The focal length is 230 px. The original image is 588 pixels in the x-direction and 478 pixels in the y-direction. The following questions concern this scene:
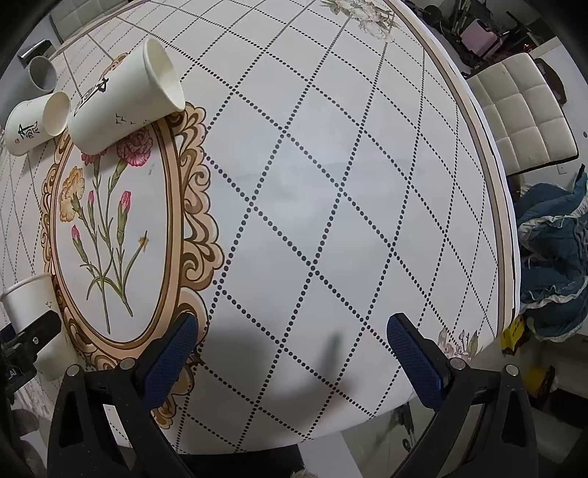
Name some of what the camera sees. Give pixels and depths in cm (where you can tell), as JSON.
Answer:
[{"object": "patterned table", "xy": [330, 183], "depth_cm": 16.5}, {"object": "white chair", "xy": [521, 114]}, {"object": "grey cup", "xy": [42, 74]}]

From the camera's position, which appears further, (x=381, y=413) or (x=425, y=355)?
(x=381, y=413)

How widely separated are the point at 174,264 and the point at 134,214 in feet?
0.174

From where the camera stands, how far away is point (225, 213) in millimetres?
155

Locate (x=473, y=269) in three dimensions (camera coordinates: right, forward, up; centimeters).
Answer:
(19.8, 18.8, -2.1)

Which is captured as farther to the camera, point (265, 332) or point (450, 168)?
point (450, 168)

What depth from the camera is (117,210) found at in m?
0.142

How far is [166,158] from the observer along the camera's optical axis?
148 millimetres

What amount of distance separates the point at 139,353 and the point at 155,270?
76mm

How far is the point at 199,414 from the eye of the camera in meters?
0.150

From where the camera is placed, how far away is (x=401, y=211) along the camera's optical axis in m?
0.174

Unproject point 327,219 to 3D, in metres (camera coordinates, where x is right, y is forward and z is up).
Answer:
(0.026, 0.165, 0.022)

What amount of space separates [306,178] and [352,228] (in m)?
0.051

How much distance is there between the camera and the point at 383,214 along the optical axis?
0.171 metres

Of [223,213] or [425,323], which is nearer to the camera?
[223,213]

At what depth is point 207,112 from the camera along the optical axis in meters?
0.152

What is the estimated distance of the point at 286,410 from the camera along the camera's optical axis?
0.160 m

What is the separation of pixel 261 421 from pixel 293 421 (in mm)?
29
